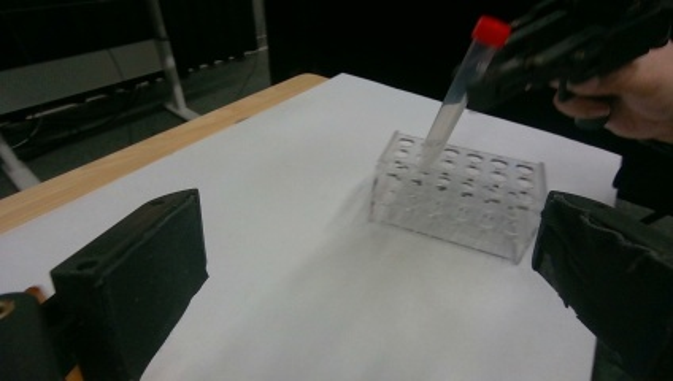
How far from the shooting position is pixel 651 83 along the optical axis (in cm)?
23.8

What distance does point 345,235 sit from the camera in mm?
359

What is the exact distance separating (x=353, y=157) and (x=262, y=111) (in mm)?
194

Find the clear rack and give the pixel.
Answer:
(459, 191)

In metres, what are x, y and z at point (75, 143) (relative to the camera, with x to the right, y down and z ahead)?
(-1.229, -0.224, 1.608)

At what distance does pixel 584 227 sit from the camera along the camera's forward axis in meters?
0.075

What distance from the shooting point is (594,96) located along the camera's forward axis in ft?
0.873

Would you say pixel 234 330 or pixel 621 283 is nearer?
pixel 621 283

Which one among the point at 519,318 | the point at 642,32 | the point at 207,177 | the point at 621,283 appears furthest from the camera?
the point at 207,177

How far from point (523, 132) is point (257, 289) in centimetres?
46.9

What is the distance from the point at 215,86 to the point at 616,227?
2.348m

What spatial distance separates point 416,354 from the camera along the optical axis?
262 millimetres

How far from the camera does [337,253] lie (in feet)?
1.113

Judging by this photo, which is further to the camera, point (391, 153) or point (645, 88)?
point (391, 153)

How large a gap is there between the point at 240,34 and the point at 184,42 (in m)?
0.443

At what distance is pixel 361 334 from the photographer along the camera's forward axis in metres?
0.274

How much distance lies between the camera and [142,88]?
210.2 centimetres

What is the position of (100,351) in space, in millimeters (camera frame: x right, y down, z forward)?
(-42, 28, 61)
